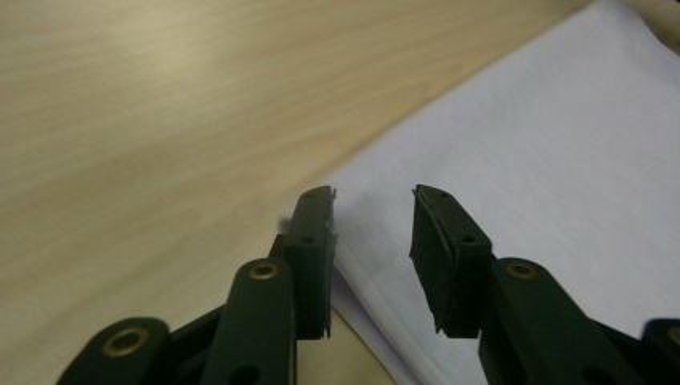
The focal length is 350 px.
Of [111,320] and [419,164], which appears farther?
[419,164]

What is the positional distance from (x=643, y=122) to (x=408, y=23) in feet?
0.618

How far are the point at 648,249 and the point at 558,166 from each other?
0.062m

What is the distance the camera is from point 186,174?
0.478ft

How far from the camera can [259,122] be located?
170 mm

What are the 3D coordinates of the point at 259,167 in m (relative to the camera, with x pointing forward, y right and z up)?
(0.156, -0.036, 0.011)

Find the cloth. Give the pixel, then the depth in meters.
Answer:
(520,151), 0.204 meters

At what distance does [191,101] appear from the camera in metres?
0.167

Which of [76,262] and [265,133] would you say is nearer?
[76,262]

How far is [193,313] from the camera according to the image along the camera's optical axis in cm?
11.8

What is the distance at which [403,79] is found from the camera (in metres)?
0.216

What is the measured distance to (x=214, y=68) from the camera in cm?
18.3

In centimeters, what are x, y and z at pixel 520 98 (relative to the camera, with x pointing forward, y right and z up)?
(23.4, 12.3, 6.3)

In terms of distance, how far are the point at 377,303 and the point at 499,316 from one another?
74mm

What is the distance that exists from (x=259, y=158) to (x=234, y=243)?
0.043 meters

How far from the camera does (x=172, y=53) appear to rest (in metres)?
0.181

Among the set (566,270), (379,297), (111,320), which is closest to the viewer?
(111,320)

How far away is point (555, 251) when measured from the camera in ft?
0.554
